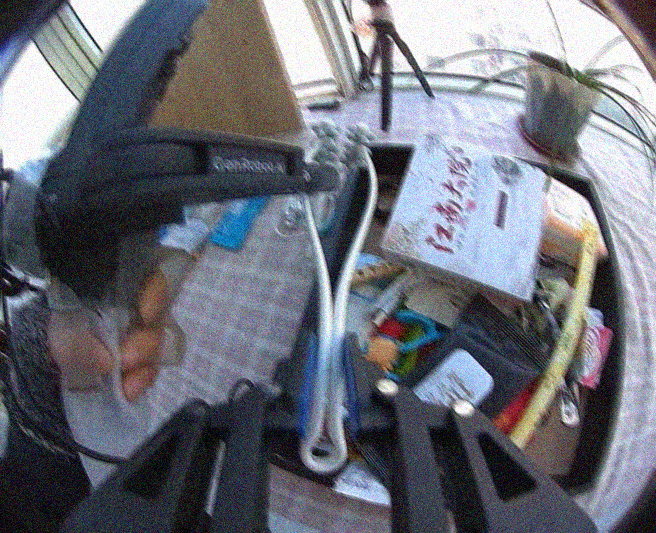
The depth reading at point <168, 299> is 3.9 inches.
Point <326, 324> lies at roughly 4.6 inches from the camera.
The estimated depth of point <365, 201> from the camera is 11.3 inches.
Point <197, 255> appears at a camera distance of 13.8 inches.
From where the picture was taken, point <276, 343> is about 10.2 inches away.
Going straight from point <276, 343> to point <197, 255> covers 7.9 inches.
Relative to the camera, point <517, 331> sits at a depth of 5.5 inches.
